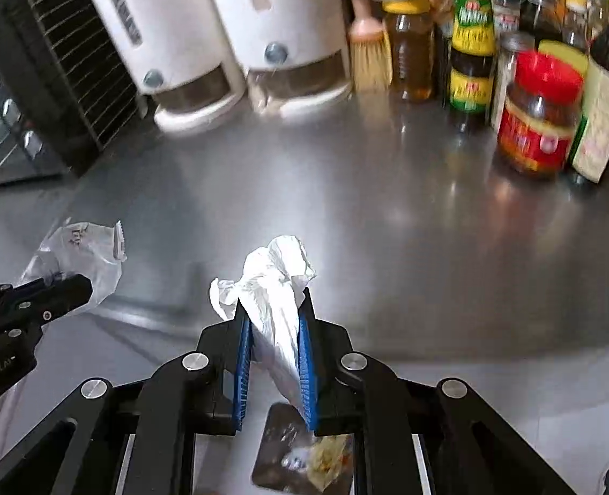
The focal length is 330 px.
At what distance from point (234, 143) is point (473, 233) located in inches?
11.67

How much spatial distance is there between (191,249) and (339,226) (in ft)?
0.460

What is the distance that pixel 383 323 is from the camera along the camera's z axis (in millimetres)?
230

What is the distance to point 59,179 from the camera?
17.44 inches

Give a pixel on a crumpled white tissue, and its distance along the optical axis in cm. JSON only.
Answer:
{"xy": [279, 285], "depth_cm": 11.4}

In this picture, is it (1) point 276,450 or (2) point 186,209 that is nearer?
(1) point 276,450

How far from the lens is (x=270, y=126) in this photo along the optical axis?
40.4 centimetres

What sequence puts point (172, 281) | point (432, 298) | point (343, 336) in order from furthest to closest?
1. point (172, 281)
2. point (432, 298)
3. point (343, 336)

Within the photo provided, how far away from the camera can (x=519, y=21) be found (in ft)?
0.852

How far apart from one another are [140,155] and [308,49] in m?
0.281

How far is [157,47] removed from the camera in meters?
0.330

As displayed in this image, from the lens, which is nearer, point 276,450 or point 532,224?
point 276,450

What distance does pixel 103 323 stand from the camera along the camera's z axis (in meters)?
0.264

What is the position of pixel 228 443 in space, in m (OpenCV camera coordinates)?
(-0.048, 0.136, 0.194)

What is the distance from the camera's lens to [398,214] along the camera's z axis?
0.937 feet

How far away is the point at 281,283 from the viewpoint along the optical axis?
0.114 meters

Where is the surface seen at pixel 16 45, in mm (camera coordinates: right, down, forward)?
(-383, -266, 250)

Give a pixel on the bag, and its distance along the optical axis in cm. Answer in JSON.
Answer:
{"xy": [83, 252], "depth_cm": 17.4}

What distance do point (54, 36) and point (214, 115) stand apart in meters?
0.283
